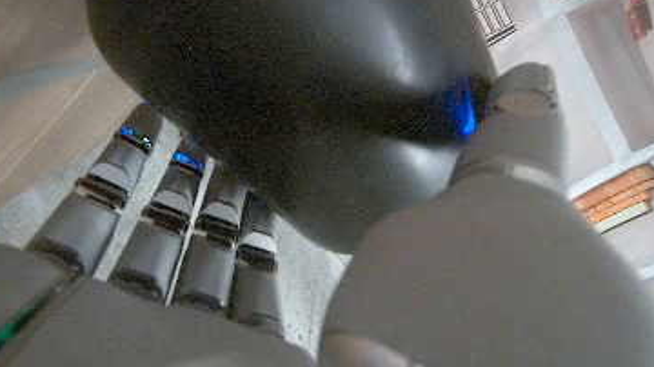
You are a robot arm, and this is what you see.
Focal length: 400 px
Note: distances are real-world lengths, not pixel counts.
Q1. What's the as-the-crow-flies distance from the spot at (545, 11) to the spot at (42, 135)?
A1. 52.5 centimeters

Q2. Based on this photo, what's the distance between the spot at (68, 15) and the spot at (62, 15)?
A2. 0.4 centimeters

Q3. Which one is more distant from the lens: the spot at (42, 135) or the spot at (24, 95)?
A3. The spot at (42, 135)

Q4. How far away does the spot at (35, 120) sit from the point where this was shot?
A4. 23.9 centimeters

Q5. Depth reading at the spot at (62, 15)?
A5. 16.3 centimeters

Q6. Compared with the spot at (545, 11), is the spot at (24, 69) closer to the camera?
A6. Yes

